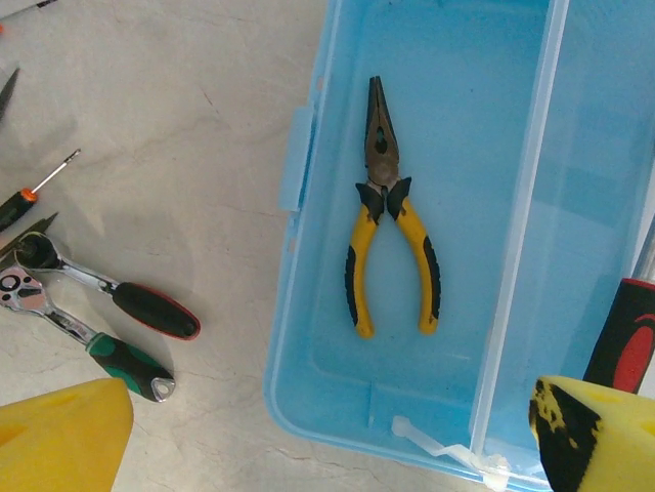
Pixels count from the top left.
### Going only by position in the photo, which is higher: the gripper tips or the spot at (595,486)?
The gripper tips are higher in the photo.

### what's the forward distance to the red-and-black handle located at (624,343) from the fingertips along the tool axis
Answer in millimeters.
Close to 58 mm.

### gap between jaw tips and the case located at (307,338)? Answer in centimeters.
roughly 17.5 cm

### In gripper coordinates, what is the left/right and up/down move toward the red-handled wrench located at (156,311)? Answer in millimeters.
It's 114 mm left and 84 mm down in the gripper's frame.

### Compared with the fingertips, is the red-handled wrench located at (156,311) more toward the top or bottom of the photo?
The red-handled wrench located at (156,311) is closer to the top edge than the fingertips.

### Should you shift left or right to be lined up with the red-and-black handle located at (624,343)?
Hmm, right.

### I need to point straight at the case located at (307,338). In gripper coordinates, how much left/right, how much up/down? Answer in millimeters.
To line the gripper up with the case located at (307,338) in its own frame, it should move 12 mm left and 99 mm down.

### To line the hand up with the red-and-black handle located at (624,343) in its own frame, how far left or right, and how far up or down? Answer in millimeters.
Shift 119 mm right and 32 mm down.

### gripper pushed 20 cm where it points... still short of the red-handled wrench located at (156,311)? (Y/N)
N

